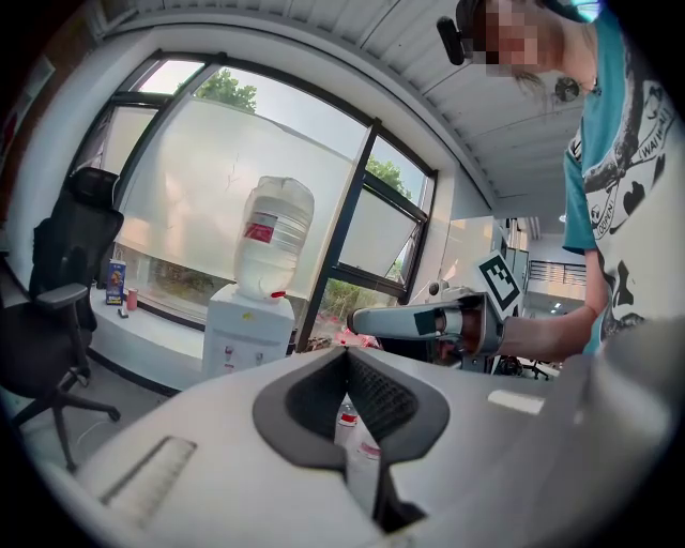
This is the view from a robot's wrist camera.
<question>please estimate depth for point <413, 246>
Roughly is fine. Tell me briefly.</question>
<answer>From the lens, point <413, 246> is about 158 centimeters away.</answer>
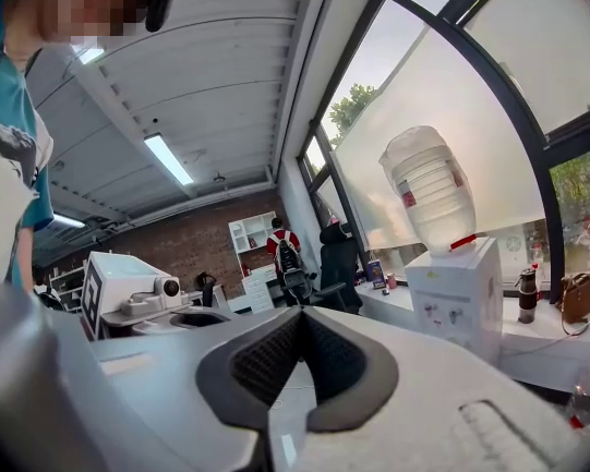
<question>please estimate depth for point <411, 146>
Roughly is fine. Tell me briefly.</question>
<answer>From the lens, point <411, 146> is about 45 centimeters away.</answer>
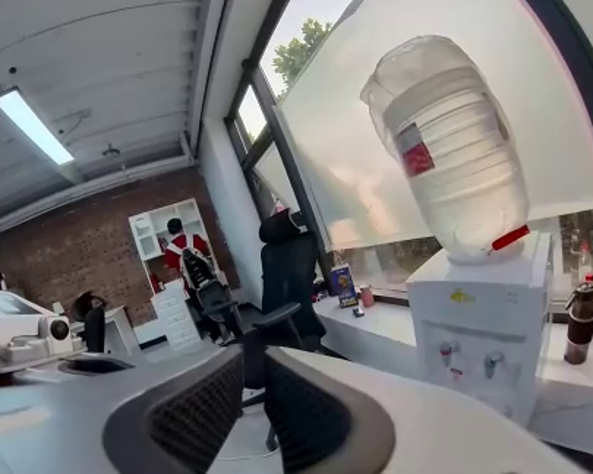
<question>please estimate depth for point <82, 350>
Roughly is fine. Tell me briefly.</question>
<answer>From the lens, point <82, 350> is about 12 centimeters away.</answer>
